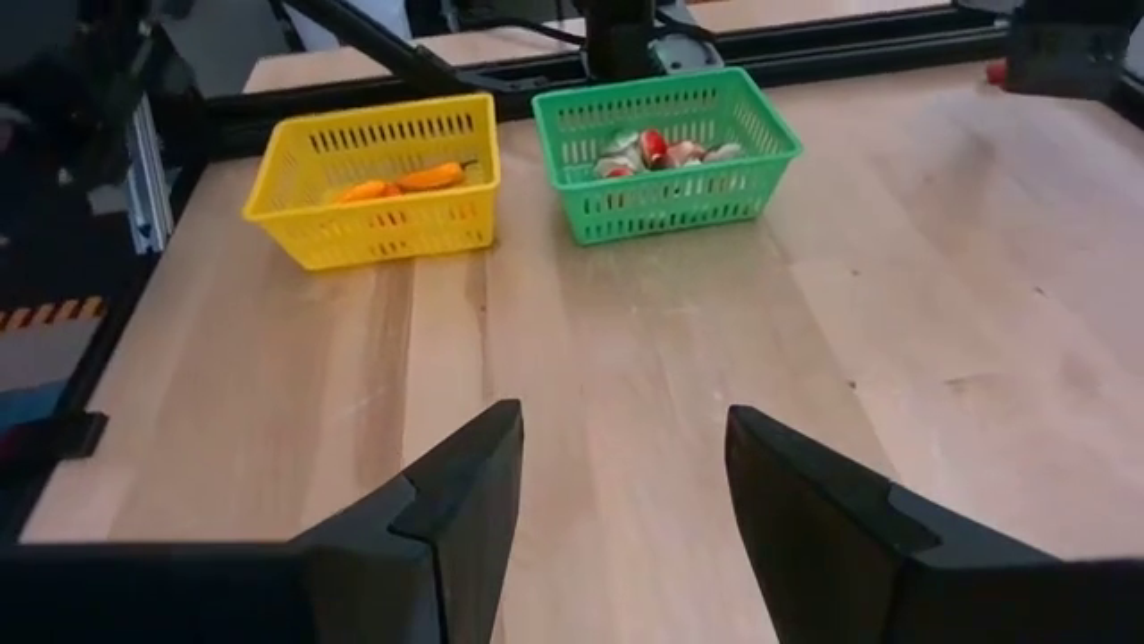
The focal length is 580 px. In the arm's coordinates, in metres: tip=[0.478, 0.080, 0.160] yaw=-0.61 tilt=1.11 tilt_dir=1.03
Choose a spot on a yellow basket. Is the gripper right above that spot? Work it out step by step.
Yellow basket: pixel (344, 149)
Where the gripper would land: below the picture
Error right in the picture: about -0.195 m
Error up in the picture: about 0.318 m
Picture right, in the arm's axes = (cos(yaw), sin(yaw)) = (cos(-0.61), sin(-0.61)) = (0.820, -0.573)
Picture up, in the arm's axes = (-sin(yaw), cos(yaw)) = (0.573, 0.820)
Move = error right * picture right + error up * picture up = -0.195 * (0.820, -0.573) + 0.318 * (0.573, 0.820) = (0.022, 0.372) m
Target = tip + move = (0.478, 0.080) + (0.022, 0.372) = (0.500, 0.452) m
Length of the move = sqrt(0.022^2 + 0.372^2) = 0.373 m
Lined up (within 0.02 m)? 0.373 >= 0.02, so no
